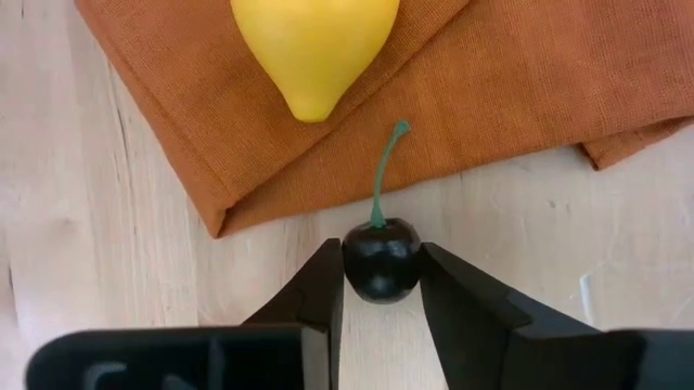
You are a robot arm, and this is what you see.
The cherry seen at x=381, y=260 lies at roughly 9.9 cm from the camera.
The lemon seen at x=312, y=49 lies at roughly 8.4 cm from the camera.
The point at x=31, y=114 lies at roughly 14.6 cm from the camera.
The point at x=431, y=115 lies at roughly 10.6 cm from the camera.
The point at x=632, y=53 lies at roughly 9.1 cm from the camera.
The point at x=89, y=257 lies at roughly 14.6 cm from the camera.
